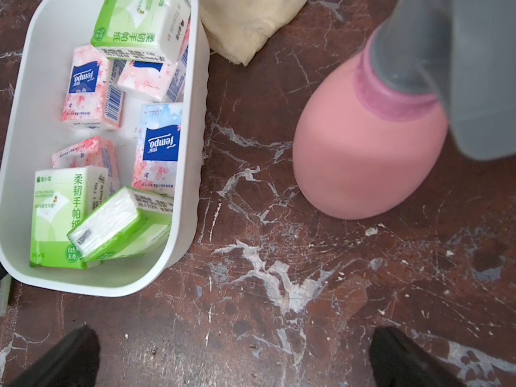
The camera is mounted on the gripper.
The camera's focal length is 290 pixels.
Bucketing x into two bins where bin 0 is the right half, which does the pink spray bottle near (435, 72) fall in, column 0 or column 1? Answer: column 0
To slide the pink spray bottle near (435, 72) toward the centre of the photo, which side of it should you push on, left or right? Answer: right
